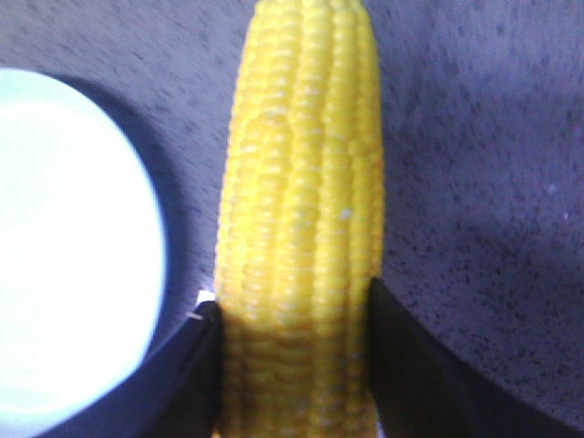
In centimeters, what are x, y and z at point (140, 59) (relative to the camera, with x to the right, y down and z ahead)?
(-7.4, -7.4, 22.6)

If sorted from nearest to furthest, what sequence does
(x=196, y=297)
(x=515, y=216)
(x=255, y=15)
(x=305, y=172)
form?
(x=305, y=172), (x=255, y=15), (x=515, y=216), (x=196, y=297)

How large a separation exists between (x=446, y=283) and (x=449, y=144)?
0.059 metres

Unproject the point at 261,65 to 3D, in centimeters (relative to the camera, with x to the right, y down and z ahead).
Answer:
(-0.7, -3.6, 11.4)

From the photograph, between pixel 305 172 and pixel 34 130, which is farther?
pixel 34 130

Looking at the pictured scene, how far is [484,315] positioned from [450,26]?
12.3cm

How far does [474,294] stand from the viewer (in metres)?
0.187

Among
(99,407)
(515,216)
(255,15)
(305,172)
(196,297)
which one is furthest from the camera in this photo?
(196,297)

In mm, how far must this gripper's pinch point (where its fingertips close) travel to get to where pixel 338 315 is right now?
19

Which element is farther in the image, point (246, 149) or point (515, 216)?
point (515, 216)

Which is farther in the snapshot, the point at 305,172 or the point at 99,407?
the point at 305,172

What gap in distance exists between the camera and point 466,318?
187 mm

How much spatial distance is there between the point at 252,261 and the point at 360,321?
28 millimetres

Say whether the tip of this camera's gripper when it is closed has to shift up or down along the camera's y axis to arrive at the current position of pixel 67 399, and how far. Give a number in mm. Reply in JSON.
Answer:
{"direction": "down", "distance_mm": 60}

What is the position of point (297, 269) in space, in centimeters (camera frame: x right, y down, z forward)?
(0.2, 1.3, 9.9)

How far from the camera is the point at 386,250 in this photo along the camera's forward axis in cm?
19.5

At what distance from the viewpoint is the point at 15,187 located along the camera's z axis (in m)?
0.234

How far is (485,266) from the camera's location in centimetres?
18.6

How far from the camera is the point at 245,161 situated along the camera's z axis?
110mm

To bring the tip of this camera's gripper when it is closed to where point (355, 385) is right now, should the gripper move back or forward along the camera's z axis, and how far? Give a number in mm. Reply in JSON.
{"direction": "back", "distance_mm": 41}

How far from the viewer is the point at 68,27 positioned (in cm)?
23.6

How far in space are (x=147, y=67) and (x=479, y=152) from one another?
161mm

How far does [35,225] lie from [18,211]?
1.3cm

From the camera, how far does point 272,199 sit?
0.103 metres

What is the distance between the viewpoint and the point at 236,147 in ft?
0.376

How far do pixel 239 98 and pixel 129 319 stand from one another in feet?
0.454

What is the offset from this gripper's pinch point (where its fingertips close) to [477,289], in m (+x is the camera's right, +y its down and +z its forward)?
(0.075, 0.002, 0.070)
